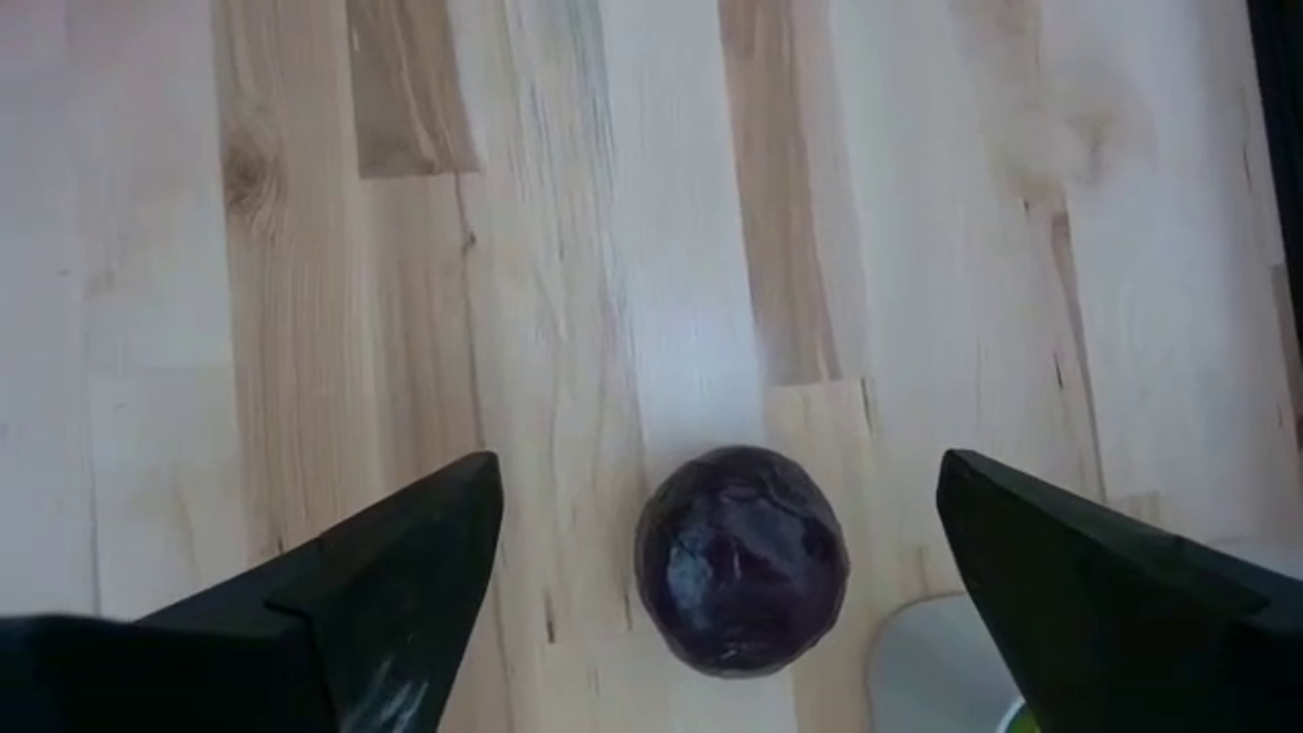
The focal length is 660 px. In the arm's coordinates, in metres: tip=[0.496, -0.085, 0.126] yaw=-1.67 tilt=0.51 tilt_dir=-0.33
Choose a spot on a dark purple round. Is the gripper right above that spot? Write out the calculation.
Dark purple round: pixel (742, 560)
Going straight down, the gripper lands at: (648, 472)
Gap right in the image ~ 0.019 m
Gap up in the image ~ -0.023 m
Image right, in the arm's axes = (cos(yaw), sin(yaw)) = (cos(-1.67), sin(-1.67)) = (-0.099, -0.995)
Image up, in the arm's axes = (-sin(yaw), cos(yaw)) = (0.995, -0.099)
Move = gap right * image right + gap up * image up = 0.019 * (-0.099, -0.995) + (-0.023) * (0.995, -0.099) = (-0.025, -0.017) m
Target = tip + move = (0.496, -0.085) + (-0.025, -0.017) = (0.471, -0.102) m
Length of the move = sqrt((-0.025)**2 + (-0.017)**2) = 0.030 m
Lined up (within 0.02 m)? 0.030 >= 0.02, so no
